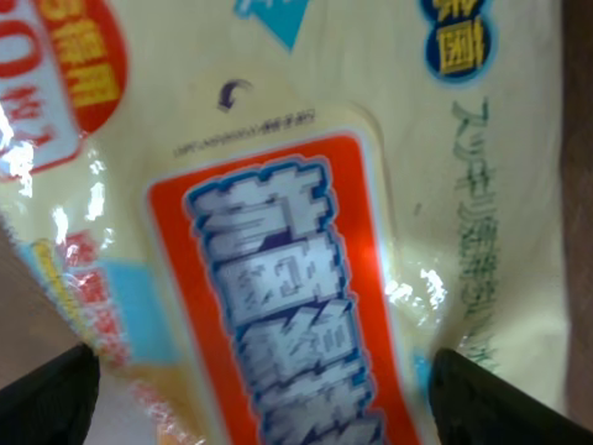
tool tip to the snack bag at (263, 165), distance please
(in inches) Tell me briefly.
The gap from the gripper tips to the snack bag at (263, 165) is around 1.9 inches.
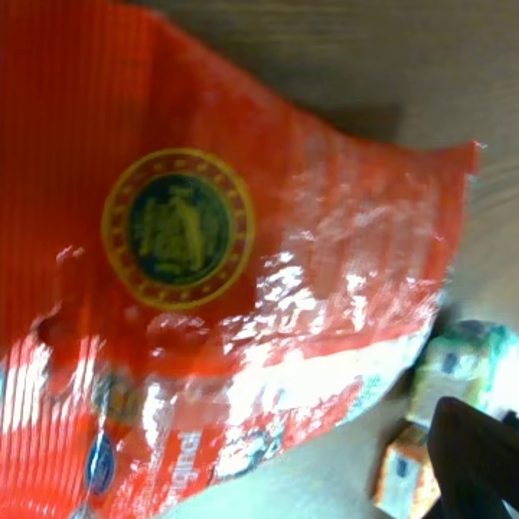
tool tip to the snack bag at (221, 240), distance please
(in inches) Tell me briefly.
The gap from the gripper tips to the snack bag at (221, 240) is around 1.5 inches.
